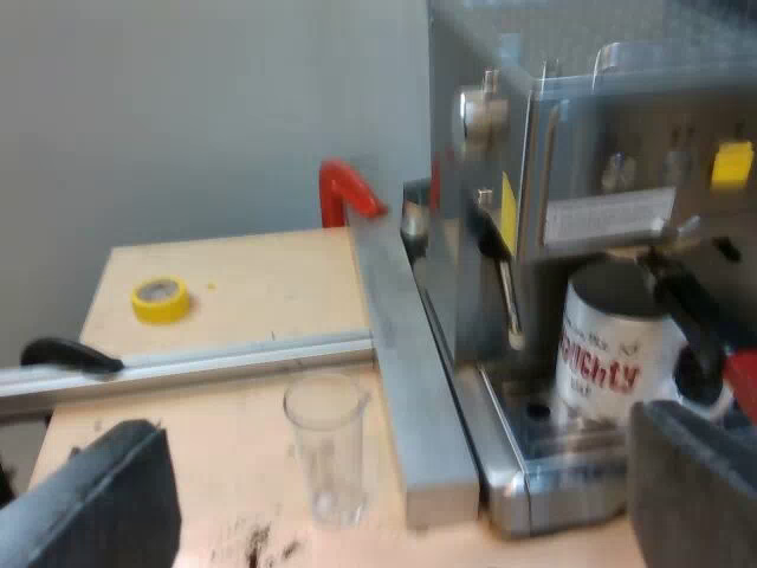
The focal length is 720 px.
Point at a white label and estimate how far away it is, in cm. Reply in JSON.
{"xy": [634, 212], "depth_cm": 38.5}
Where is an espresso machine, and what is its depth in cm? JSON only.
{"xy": [595, 121], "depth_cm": 35.0}
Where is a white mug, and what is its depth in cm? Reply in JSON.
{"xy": [621, 343], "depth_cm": 48.0}
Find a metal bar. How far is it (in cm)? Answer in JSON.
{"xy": [30, 389], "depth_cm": 62.0}
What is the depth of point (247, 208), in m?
0.94
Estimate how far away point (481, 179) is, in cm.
43.4
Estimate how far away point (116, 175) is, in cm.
88.9
